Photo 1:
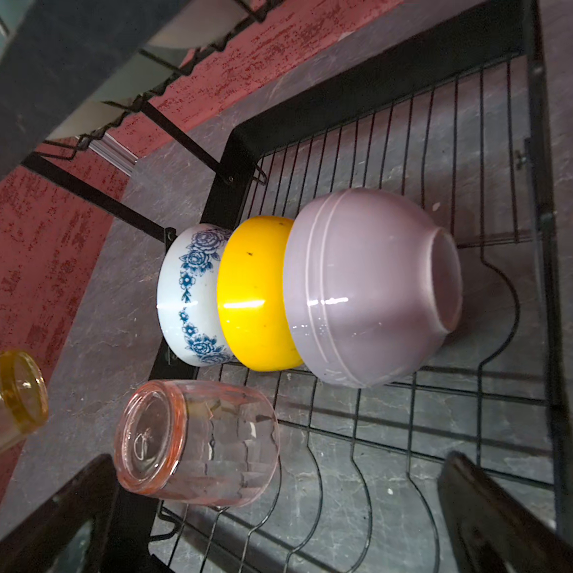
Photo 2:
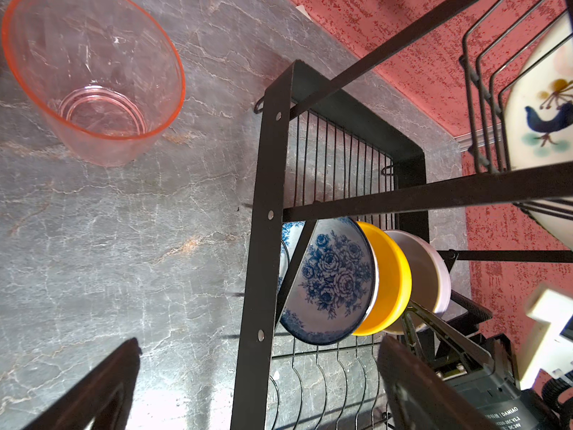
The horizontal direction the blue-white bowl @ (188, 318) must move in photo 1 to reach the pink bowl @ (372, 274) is right.
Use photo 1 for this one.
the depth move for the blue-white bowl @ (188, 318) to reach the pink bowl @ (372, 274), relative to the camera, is closer
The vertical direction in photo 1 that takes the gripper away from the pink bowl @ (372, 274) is down.
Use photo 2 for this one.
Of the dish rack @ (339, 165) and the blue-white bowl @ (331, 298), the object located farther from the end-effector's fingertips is the dish rack.
